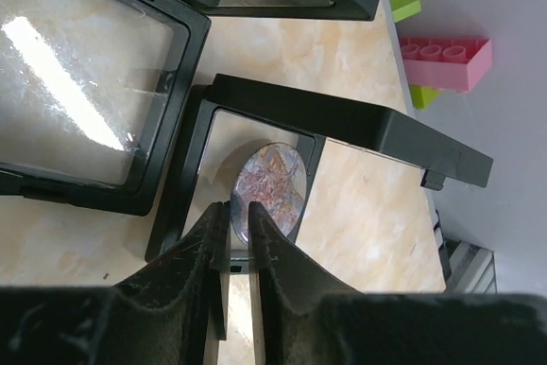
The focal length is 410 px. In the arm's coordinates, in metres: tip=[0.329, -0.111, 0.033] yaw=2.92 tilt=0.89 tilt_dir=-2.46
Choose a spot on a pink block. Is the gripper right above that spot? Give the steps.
Pink block: at (439, 75)
Where the gripper would land: (208, 197)
Error right in the image ≈ 0.179 m
Error up in the image ≈ 0.047 m
Image right, in the arm's axes = (cos(yaw), sin(yaw)) = (cos(2.92), sin(2.92)) = (-0.976, 0.220)
Image up, in the arm's axes = (-sin(yaw), cos(yaw)) = (-0.220, -0.976)
Move = error right × image right + error up × image up = 0.179 × (-0.976, 0.220) + 0.047 × (-0.220, -0.976) = (-0.185, -0.006) m
New position = tip + move = (0.329, -0.111) + (-0.185, -0.006) = (0.144, -0.117) m
Length of the move = √((-0.185)² + (-0.006)²) = 0.185 m
Lined up (within 0.02 m)? 0.185 ≥ 0.02, so no
